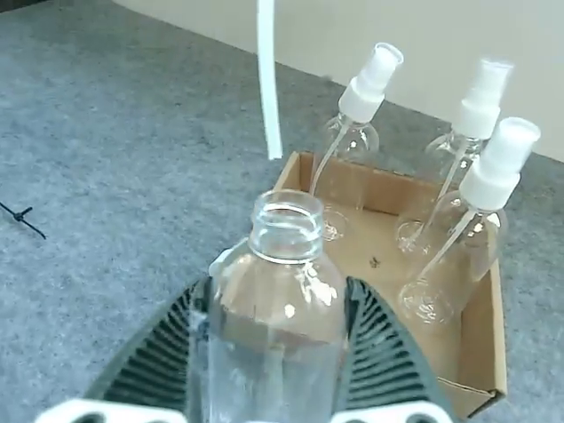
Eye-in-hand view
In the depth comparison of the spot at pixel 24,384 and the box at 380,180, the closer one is the spot at pixel 24,384.
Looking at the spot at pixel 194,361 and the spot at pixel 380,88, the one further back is the spot at pixel 380,88.
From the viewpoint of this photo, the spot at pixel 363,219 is 32.9 cm away.
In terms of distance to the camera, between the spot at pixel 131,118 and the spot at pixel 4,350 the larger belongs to the spot at pixel 131,118.
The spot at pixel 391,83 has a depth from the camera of 46.0 cm.
